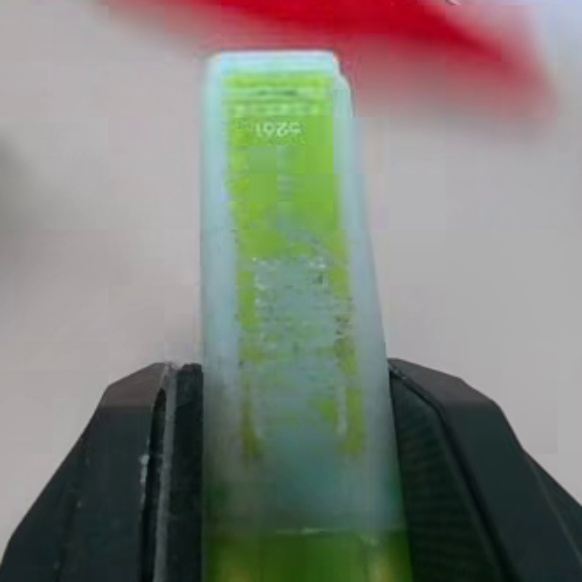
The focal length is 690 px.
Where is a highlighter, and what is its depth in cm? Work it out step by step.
Position in the image: (277, 297)
Edge pixels: (203, 393), (389, 392)
Apparent size = sqrt((389 - 203)^2 + (393 - 392)^2) = 186 px
Actual size ≈ 2.3 cm
Distance from the camera = focal length * actual size / apparent size = 690 * 2.3 / 186 = 8.5 cm
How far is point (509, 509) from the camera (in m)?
0.063
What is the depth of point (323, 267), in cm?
9.3
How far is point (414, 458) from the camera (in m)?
0.078
